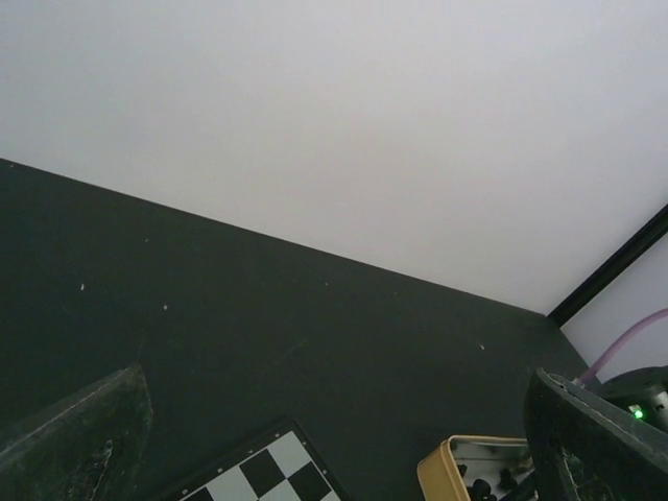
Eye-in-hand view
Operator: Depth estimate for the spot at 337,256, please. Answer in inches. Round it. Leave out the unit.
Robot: 28
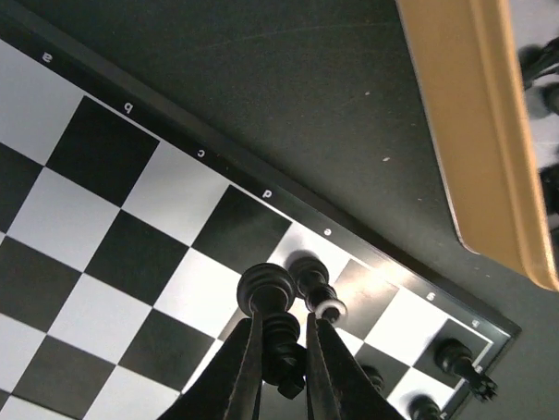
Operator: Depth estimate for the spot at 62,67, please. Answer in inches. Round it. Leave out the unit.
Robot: 5
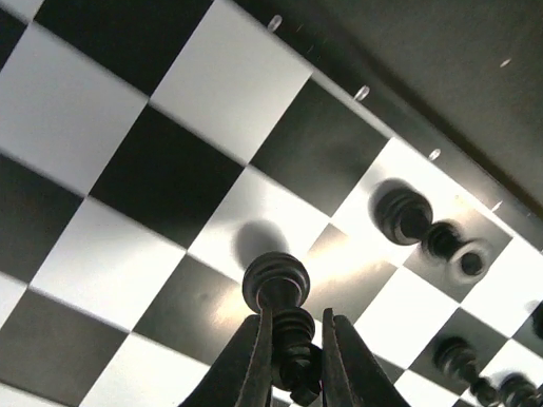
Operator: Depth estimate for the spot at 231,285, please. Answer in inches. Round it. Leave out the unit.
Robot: 5
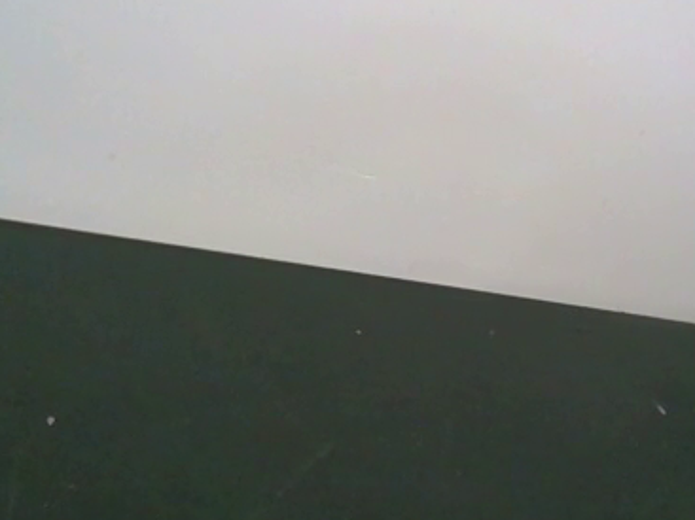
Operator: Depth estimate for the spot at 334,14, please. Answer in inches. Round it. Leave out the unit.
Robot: 22
